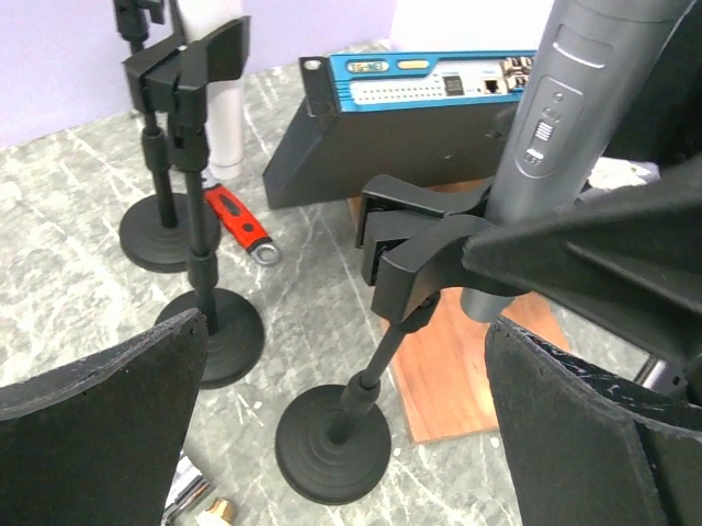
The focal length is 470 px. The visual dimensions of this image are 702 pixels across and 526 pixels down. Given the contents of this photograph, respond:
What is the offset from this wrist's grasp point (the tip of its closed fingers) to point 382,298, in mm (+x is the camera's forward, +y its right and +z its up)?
(39, 14, 4)

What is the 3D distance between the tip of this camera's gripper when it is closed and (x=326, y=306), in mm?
393

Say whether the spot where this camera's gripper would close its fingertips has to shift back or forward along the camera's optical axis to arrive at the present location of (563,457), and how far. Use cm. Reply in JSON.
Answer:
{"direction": "back", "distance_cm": 6.0}

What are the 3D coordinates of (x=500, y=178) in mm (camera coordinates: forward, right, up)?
(182, 58, 33)

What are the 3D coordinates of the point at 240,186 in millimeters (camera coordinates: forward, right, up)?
(622, -143, 99)

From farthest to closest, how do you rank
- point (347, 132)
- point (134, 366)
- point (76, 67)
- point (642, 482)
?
point (76, 67) > point (347, 132) > point (134, 366) > point (642, 482)

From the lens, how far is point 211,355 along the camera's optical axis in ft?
1.519

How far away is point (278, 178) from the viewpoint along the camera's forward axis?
516 mm

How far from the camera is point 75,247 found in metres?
0.524

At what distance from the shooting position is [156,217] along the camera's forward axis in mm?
544

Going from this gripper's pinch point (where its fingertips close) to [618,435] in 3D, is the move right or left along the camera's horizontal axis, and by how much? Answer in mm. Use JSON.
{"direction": "right", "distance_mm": 42}

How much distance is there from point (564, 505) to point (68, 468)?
0.090 m

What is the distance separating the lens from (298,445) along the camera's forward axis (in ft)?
1.408

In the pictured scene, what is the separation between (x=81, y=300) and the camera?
19.25 inches

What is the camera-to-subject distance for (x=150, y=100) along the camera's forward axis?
0.791 feet

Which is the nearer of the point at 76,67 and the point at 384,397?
the point at 384,397

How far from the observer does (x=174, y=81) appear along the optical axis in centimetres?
23.4

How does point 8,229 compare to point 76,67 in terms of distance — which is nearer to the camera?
point 8,229

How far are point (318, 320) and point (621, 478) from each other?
465 millimetres

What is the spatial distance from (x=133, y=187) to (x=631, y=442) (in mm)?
615

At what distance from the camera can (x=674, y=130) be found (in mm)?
208

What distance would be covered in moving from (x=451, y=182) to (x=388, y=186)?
1.635ft

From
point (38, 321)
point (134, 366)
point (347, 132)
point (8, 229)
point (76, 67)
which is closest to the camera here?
point (134, 366)

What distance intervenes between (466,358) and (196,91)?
39.9 cm

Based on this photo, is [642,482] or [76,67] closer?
[642,482]

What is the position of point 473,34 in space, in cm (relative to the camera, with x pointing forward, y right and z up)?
(79.4, 20.7, 38.7)

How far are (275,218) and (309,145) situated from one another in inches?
8.72
